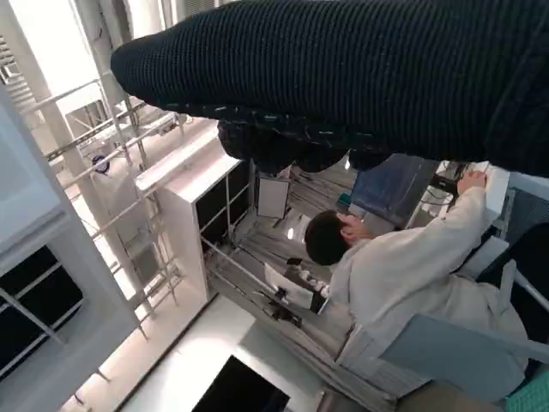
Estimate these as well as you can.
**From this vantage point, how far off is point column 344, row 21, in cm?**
~6.2cm

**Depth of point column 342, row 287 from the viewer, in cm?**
~110.3cm

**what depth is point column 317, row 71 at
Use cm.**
~6.5cm

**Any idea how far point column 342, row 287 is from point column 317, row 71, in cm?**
~109.8cm

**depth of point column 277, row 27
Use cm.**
~6.7cm

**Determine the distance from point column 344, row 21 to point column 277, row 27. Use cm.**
~1.3cm

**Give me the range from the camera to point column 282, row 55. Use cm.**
~6.7cm

